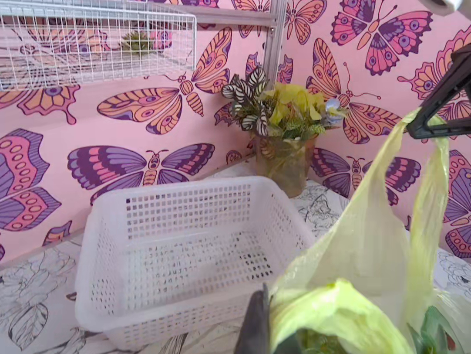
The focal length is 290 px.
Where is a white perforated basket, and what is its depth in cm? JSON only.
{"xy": [183, 247], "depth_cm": 58.1}
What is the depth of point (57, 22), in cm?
47.0
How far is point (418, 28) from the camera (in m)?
0.653
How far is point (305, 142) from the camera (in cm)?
72.5
